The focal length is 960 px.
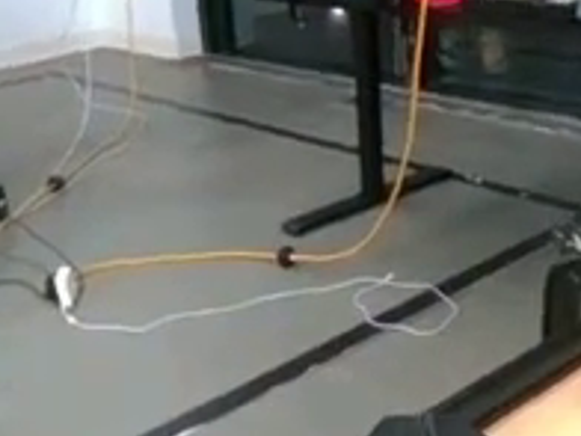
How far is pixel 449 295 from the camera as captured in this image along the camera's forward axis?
2.88 meters

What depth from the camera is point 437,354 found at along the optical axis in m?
2.54

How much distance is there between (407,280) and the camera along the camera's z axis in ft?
9.81

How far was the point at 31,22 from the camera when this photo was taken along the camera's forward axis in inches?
210.11

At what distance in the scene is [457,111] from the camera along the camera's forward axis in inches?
188.98

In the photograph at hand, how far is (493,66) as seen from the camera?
4.67m

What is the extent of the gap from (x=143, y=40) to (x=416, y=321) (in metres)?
3.36

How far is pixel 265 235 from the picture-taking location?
11.172 feet

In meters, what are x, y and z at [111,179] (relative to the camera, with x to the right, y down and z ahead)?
(-0.758, -0.155, 4.147)

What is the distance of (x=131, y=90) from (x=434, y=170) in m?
2.06

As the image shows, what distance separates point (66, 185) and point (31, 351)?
4.770 ft

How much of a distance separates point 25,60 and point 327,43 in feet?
5.45

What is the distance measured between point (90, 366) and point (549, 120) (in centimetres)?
270.3

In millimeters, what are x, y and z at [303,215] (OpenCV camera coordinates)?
(52, -4, 3516)

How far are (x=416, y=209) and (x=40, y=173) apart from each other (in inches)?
63.59

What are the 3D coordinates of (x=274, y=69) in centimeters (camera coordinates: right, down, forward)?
(-8.7, -83.3, 558.9)

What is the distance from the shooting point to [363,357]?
8.396 ft

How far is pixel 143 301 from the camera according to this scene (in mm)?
3016
